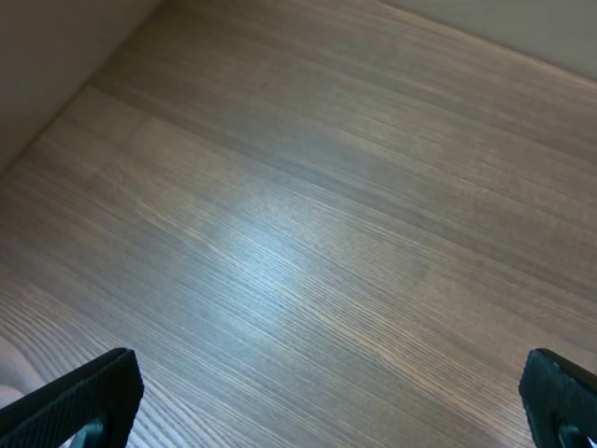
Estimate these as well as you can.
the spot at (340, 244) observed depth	40.0 centimetres
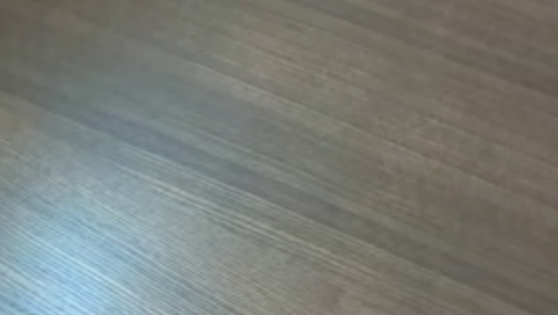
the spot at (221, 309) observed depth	38.0 centimetres
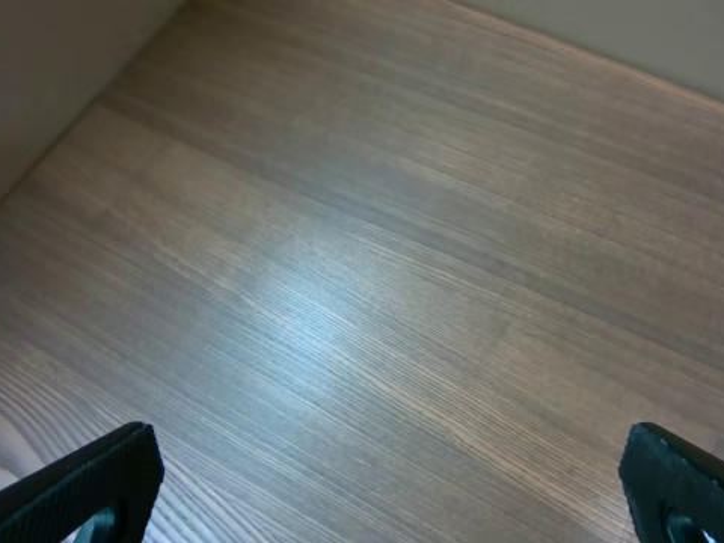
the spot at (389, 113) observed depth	46.8 centimetres
